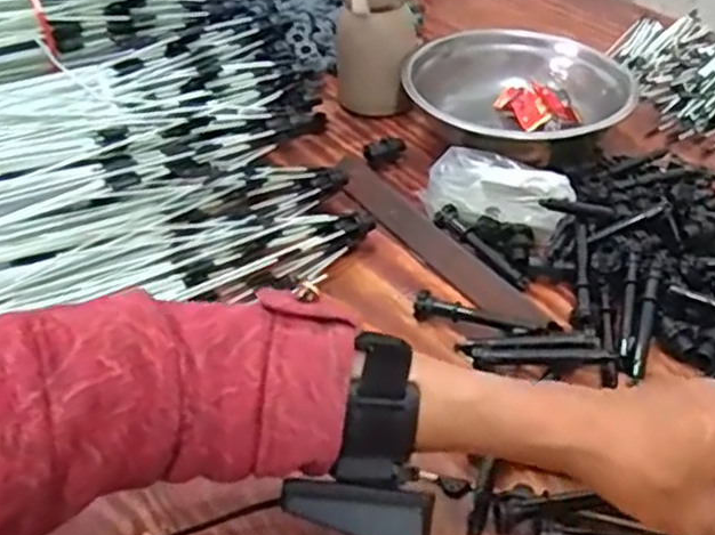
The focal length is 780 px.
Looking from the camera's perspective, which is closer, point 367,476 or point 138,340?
point 138,340

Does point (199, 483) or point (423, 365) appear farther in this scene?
point (199, 483)

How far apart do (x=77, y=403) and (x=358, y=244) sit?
0.337 meters

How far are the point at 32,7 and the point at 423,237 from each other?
0.374m

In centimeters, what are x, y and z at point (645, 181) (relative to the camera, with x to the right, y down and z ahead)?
(26.1, -7.7, 67.0)

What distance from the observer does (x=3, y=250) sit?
577 mm

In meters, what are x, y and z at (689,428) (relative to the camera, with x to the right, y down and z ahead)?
(0.159, 0.077, 0.363)

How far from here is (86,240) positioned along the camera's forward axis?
598mm

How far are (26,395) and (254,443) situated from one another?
94 mm

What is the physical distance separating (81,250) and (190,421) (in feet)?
0.911

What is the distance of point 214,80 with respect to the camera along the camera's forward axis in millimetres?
696

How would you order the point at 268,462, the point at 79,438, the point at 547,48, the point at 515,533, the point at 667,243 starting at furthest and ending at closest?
1. the point at 547,48
2. the point at 667,243
3. the point at 515,533
4. the point at 268,462
5. the point at 79,438

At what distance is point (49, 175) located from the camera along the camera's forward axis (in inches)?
23.08

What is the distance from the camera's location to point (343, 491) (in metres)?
0.384

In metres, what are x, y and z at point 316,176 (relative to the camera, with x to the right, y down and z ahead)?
(-0.031, -0.080, 0.676)

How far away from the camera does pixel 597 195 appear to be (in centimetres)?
63.8

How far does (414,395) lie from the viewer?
0.365 metres

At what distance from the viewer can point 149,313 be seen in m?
0.364

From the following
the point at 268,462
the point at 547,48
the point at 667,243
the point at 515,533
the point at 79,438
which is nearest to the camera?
the point at 79,438

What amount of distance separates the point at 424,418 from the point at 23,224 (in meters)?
0.356

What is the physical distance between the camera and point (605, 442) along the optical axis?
0.349 meters

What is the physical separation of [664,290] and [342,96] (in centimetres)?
43.6

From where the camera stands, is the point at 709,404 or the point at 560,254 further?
the point at 560,254
